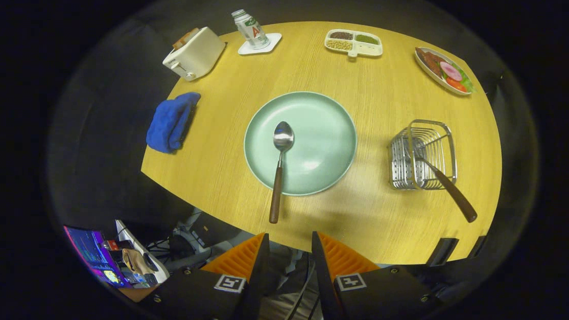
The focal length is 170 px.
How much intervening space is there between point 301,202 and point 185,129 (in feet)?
1.27

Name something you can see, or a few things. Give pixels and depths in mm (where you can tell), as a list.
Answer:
- worktop (365, 219): 242 mm
- plate (325, 132): 297 mm
- fork (442, 181)
- white coaster (273, 41)

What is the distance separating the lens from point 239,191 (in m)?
0.33

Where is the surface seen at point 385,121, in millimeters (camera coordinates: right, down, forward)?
(191, -87, 269)

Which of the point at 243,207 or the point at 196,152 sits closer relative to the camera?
the point at 243,207

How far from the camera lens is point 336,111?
28.9 centimetres

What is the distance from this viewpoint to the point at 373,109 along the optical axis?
0.28m

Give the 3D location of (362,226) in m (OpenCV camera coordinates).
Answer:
(0.133, 0.128, 0.241)

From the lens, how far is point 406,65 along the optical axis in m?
0.28

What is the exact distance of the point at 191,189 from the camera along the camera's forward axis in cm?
36.8

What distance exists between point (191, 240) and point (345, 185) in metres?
1.58

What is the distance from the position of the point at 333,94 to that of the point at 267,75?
184mm

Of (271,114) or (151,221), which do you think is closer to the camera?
(271,114)

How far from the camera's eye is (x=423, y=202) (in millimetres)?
213

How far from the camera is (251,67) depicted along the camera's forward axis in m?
0.41

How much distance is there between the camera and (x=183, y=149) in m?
0.41

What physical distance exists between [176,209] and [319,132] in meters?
1.29

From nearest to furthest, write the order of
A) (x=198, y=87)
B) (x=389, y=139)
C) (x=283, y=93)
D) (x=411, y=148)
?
1. (x=411, y=148)
2. (x=389, y=139)
3. (x=283, y=93)
4. (x=198, y=87)
